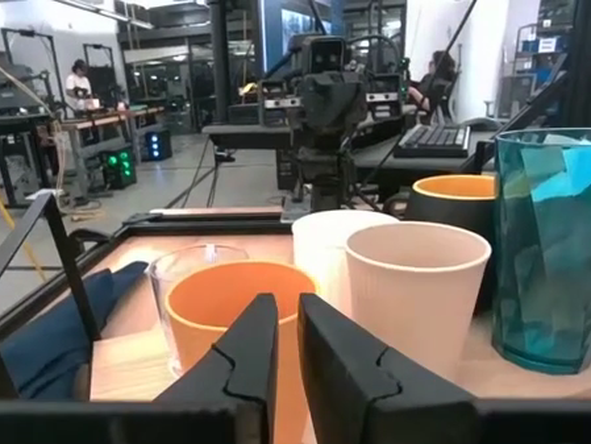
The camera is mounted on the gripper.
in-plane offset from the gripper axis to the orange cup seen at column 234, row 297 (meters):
0.020 to the left, 0.064 down
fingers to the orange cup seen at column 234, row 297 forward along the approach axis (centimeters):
13.5
